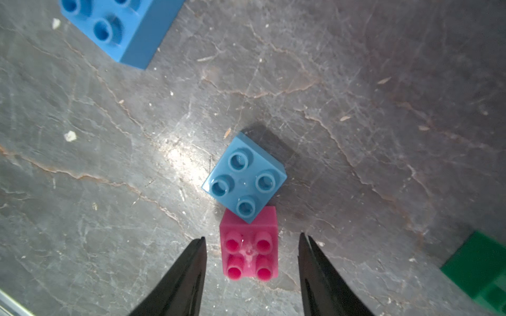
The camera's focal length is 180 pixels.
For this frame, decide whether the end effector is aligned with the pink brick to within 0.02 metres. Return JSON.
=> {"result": true}
